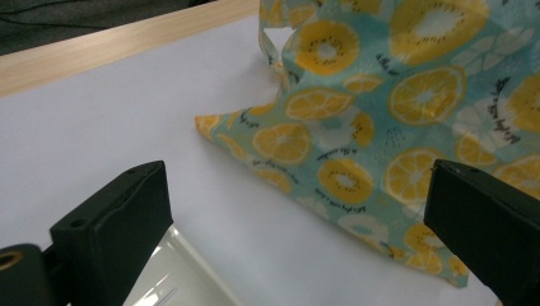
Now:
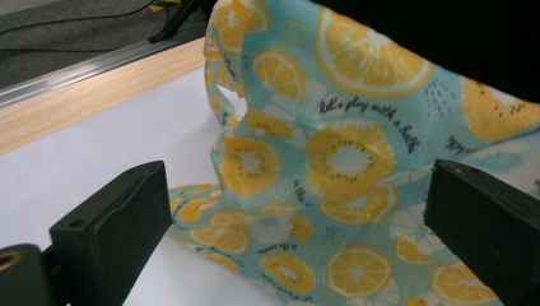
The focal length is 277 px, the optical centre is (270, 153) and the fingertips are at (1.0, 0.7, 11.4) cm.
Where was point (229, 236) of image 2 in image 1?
[291, 144]
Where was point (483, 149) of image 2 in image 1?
out of view
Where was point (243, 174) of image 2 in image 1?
[319, 62]
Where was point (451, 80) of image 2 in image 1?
out of view
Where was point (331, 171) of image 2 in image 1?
[417, 38]
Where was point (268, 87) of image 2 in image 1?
out of view
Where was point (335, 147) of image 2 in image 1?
[423, 12]
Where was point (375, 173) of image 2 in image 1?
[465, 30]
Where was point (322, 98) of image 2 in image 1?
out of view
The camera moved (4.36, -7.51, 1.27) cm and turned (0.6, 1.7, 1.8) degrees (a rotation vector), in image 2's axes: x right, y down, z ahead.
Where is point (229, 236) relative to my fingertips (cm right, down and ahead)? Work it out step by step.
Match in image 1: (291, 144)
Lens distortion: small
Without the rotation = (291, 144) rotated by (-0.6, -1.7, -1.8) degrees = (282, 146)
Disparity in y = 146 - 236 = -90 px
Pixels from centre = 146 - 153 = -7 px
Depth = (focal length × move down - pixels from centre × move ahead) / disparity = (277 × (-7.51) - (-7) × 1.27) / (-90) = (-2080.27 - (-8.89)) / (-90) = -2071.38 / (-90) = 23.0 cm
Right of the camera = (x - centre x) × depth / focal length = (229 - 270) × 23.0 / 277 = -3.4 cm
Down from the camera = (y - centre y) × depth / focal length = (236 - 153) × 23.0 / 277 = 6.9 cm
Offset = (right, down, depth) - fingertips = (-3.4, 6.9, 23.0) - (1.0, 0.7, 11.4) = (-4.4, 6.2, 11.6) cm
Between the fingers? no
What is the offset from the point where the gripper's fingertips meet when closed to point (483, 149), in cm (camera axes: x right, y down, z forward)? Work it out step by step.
Match in image 1: out of view, so can't triangulate
Estimated depth ≈ 12.4 cm
Right of the camera = (x - centre x) × depth / focal length = (483 - 270) × 12.4 / 277 = 9.5 cm
Down from the camera = (y - centre y) × depth / focal length = (149 - 153) × 12.4 / 277 = -0.2 cm
Offset = (right, down, depth) - fingertips = (9.5, -0.2, 12.4) - (1.0, 0.7, 11.4) = (8.5, -0.9, 1.0) cm
Between the fingers? no
